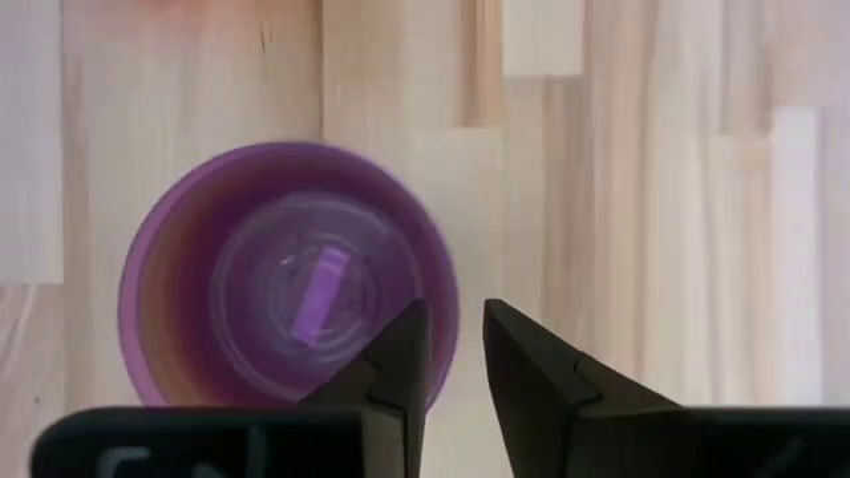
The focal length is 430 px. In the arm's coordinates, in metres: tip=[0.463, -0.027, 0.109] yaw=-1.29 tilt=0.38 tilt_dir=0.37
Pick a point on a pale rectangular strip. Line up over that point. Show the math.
Pale rectangular strip: at (545, 21)
Going straight down, the gripper lands at: (451, 281)
Gap right in the picture ~ 0.049 m
Gap up in the picture ~ 0.136 m
Picture right, in the arm's axes = (cos(yaw), sin(yaw)) = (cos(-1.29), sin(-1.29)) = (0.277, -0.961)
Picture up, in the arm's axes = (-sin(yaw), cos(yaw)) = (0.961, 0.277)
Move = gap right * picture right + gap up * picture up = 0.049 * (0.277, -0.961) + 0.136 * (0.961, 0.277) = (0.144, -0.009) m
New position = tip + move = (0.463, -0.027) + (0.144, -0.009) = (0.607, -0.036) m
Length of the move = sqrt(0.144**2 + (-0.009)**2) = 0.144 m
Lined up before the move (within 0.02 m)? 0.144 >= 0.02, so no
